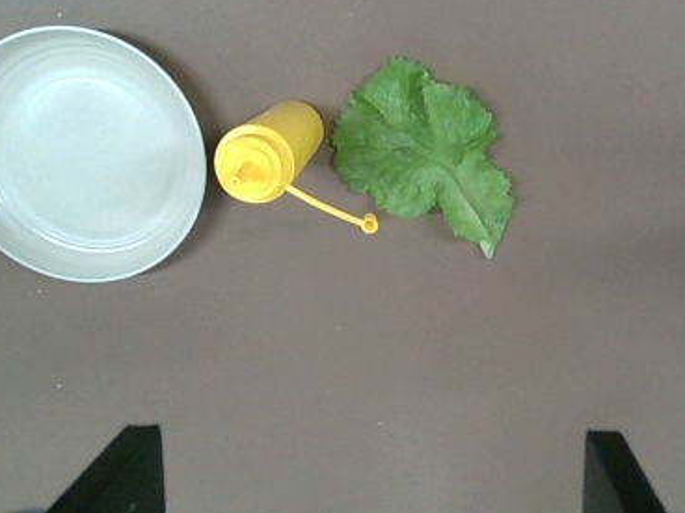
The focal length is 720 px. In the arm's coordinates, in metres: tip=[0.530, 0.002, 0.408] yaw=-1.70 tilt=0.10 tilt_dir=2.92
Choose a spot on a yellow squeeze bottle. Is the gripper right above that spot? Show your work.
Yellow squeeze bottle: at (259, 162)
Where the gripper would land: (412, 152)
Error right in the picture ≈ -0.084 m
Error up in the picture ≈ 0.018 m
Picture right, in the arm's axes = (cos(yaw), sin(yaw)) = (cos(-1.70), sin(-1.70)) = (-0.129, -0.992)
Picture up, in the arm's axes = (-sin(yaw), cos(yaw)) = (0.992, -0.129)
Move = error right · picture right + error up · picture up = -0.084 · (-0.129, -0.992) + 0.018 · (0.992, -0.129) = (0.029, 0.081) m
Goal = tip + move = (0.530, 0.002) + (0.029, 0.081) = (0.559, 0.083) m
Length of the move = √(0.029² + 0.081²) = 0.086 m
Lined up (within 0.02 m)? 0.086 ≥ 0.02, so no
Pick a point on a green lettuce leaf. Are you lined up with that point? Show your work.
Green lettuce leaf: at (412, 134)
Where the gripper would land: (412, 152)
Error right in the picture ≈ 0.000 m
Error up in the picture ≈ 0.013 m
Picture right, in the arm's axes = (cos(yaw), sin(yaw)) = (cos(-1.70), sin(-1.70)) = (-0.129, -0.992)
Picture up, in the arm's axes = (-sin(yaw), cos(yaw)) = (0.992, -0.129)
Move = error right · picture right + error up · picture up = 0.000 · (-0.129, -0.992) + 0.013 · (0.992, -0.129) = (0.013, -0.002) m
Goal = tip + move = (0.530, 0.002) + (0.013, -0.002) = (0.543, 0.000) m
Length of the move = √(0.013² + (-0.002)²) = 0.013 m
Lined up (within 0.02 m)? 0.013 < 0.02, so yes
